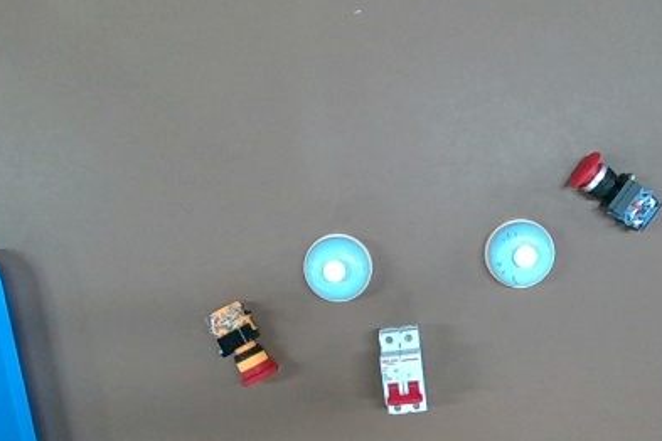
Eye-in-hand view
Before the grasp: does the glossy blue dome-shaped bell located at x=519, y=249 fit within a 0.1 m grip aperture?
yes
